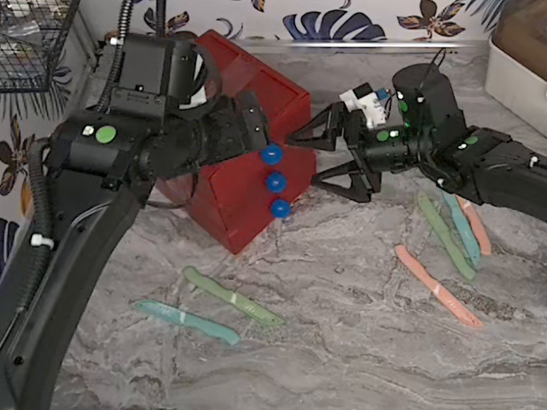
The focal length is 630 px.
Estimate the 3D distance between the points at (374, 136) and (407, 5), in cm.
49.6
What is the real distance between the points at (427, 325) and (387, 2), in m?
0.597
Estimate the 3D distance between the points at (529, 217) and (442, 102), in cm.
16.2
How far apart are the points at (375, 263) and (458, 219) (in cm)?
15.0
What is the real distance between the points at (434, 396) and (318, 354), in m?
0.166
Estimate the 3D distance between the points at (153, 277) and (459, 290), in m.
0.454
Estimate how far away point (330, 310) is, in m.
0.910
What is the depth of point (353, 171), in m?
0.794
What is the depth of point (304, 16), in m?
1.234
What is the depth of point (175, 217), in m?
1.005
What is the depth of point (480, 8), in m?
1.216
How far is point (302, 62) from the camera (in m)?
1.222
